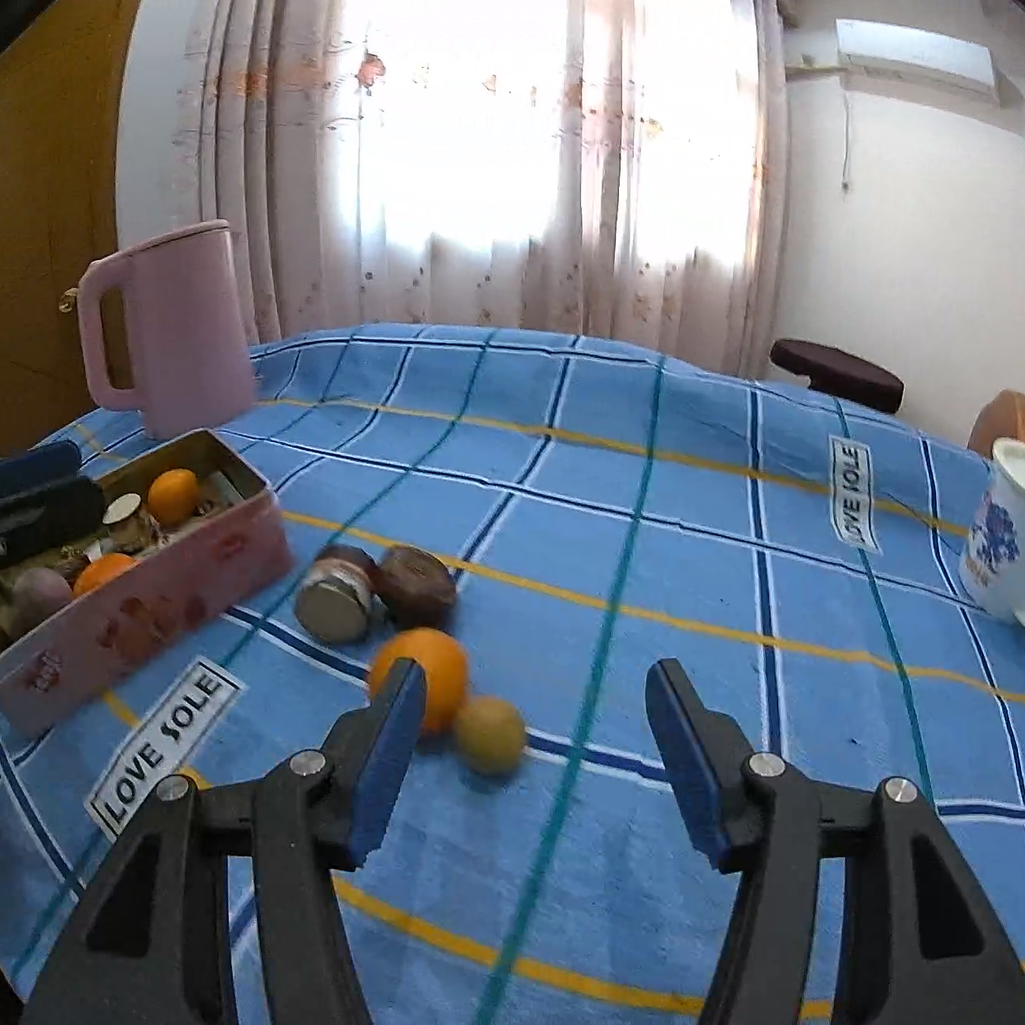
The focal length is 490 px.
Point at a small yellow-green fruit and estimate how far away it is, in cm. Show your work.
Location: (490, 734)
Edges: (453, 723), (524, 749)
Apparent size = √((524 − 453)² + (749 − 723)²) = 76 px
True size ≈ 2.5 cm
Distance = focal length × true size / apparent size = 490 × 2.5 / 76 = 16.1 cm
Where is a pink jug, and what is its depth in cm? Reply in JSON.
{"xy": [165, 332], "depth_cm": 33.7}
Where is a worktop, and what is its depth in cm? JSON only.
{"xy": [686, 553], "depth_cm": 25.6}
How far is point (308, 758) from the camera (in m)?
0.072
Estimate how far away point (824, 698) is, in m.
0.173
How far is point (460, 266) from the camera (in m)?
1.125
